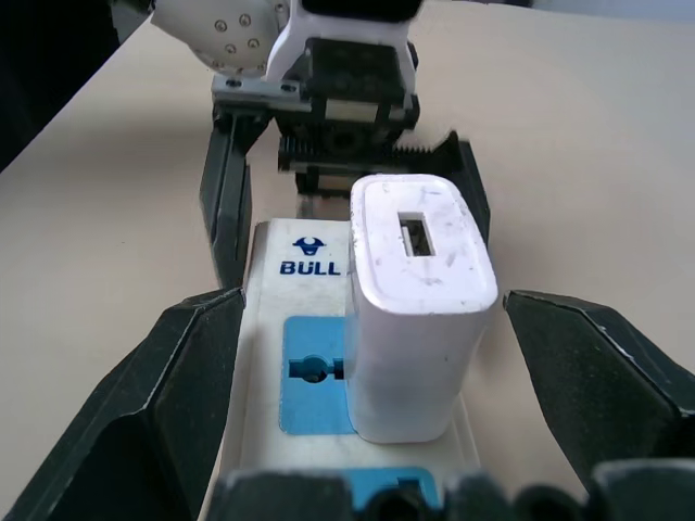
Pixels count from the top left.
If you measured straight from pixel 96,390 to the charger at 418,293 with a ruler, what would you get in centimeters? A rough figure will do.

5 centimetres.

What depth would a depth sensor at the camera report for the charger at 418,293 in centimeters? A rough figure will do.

8 centimetres.

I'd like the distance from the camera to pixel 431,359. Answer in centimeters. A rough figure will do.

8 centimetres.

